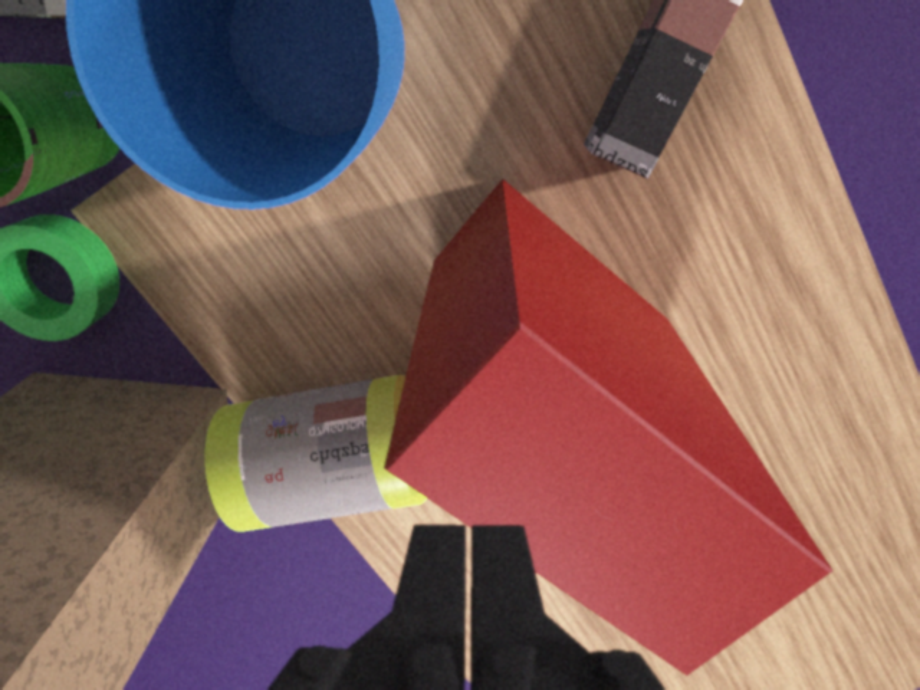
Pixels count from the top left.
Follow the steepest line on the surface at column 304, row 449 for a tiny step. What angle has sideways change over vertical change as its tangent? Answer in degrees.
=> 54 deg
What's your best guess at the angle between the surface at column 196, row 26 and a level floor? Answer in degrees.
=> 85 deg
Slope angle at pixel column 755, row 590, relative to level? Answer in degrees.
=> 0 deg
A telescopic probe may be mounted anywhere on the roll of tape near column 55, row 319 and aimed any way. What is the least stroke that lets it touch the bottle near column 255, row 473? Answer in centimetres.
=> 6.6cm
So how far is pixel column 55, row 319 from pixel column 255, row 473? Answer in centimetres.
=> 11.2cm
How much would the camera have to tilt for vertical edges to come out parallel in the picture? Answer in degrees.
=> 66 deg
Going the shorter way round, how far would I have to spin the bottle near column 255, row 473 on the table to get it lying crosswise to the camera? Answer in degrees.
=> 12 deg
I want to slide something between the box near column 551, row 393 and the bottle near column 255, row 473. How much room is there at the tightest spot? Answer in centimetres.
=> 2.5cm
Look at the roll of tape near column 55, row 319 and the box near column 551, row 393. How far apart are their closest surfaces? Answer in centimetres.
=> 14.2cm
